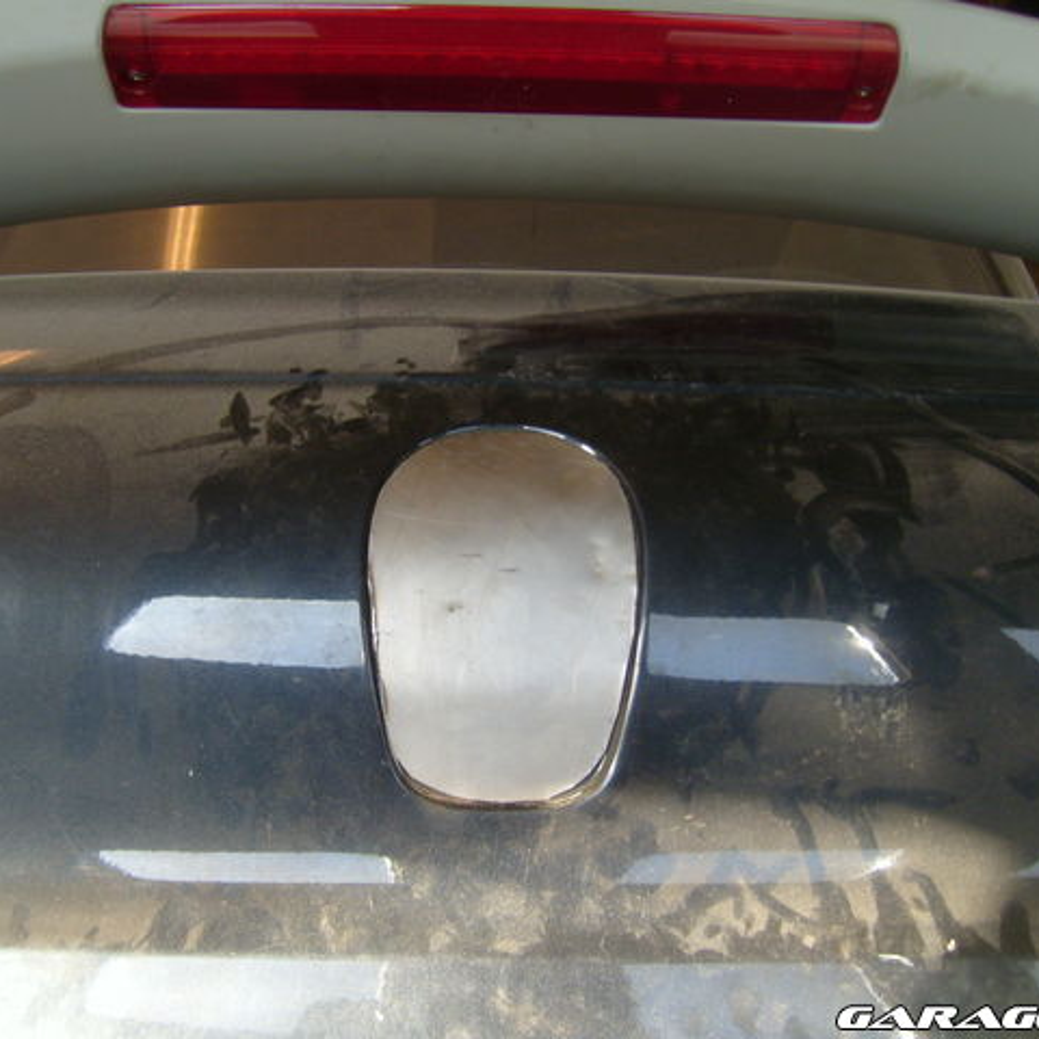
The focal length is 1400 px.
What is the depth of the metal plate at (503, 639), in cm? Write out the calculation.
Edge pixels: (503, 426), (503, 807)
True size ≈ 17.4 cm
Apparent size = 807 - 426 = 381 px
Depth = focal length · true size / apparent size = 1400 · 17.4 / 381 = 63.9 cm
